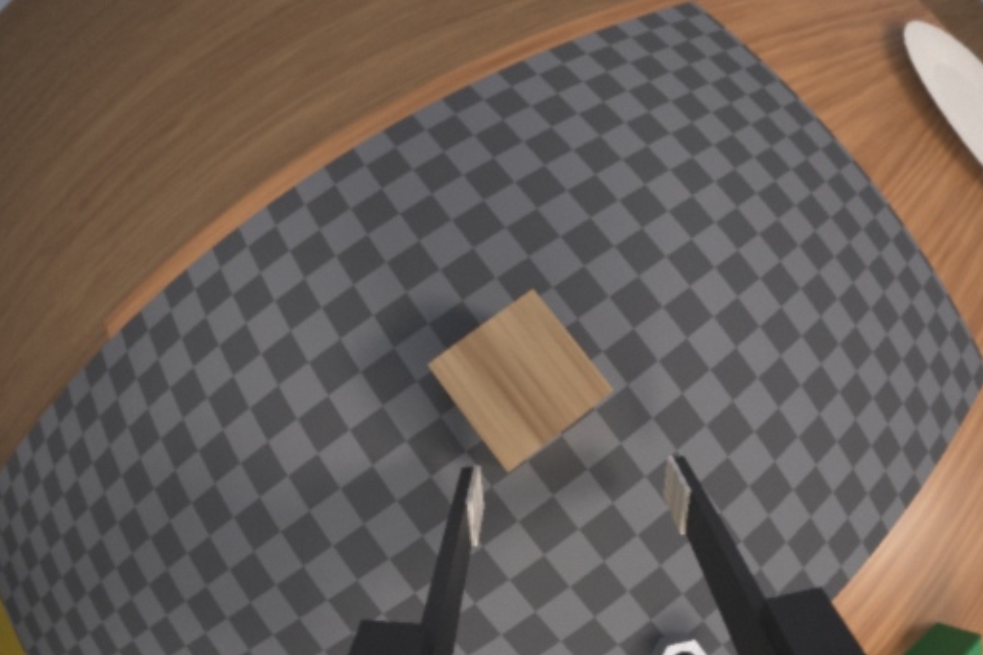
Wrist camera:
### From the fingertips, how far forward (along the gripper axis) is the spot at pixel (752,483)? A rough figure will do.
18 mm forward.

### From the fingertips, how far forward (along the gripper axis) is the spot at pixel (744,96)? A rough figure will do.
114 mm forward.

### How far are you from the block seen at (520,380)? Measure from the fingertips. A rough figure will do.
Around 43 mm to the block seen at (520,380).

